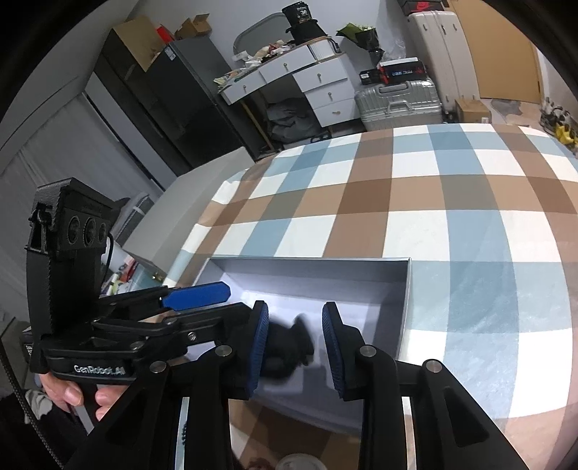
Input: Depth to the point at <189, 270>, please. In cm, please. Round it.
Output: The depth is 35 cm.
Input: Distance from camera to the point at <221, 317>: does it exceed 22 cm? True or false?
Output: False.
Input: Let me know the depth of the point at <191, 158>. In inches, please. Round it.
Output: 84 in from the camera.
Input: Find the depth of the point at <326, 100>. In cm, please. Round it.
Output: 126 cm or so.
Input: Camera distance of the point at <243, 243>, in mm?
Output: Depth: 315 mm.
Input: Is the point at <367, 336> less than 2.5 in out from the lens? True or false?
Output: False.
